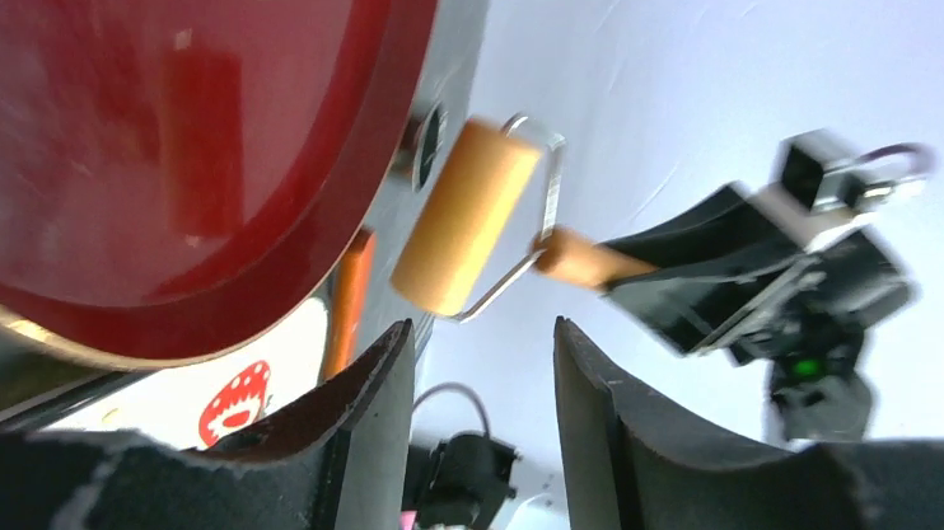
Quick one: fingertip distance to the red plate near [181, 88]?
The gap between the jaw tips and the red plate is about 10.8 centimetres.
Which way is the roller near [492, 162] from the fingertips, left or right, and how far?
The side offset from the fingertips to the roller near [492, 162] works out to 0.3 centimetres to the right.
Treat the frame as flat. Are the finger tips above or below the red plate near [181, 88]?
The finger tips appear below the red plate near [181, 88] in the frame.
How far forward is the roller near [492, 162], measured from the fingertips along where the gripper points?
The forward offset of the roller near [492, 162] from the gripper's fingertips along the gripper's pointing direction is 11.6 centimetres.
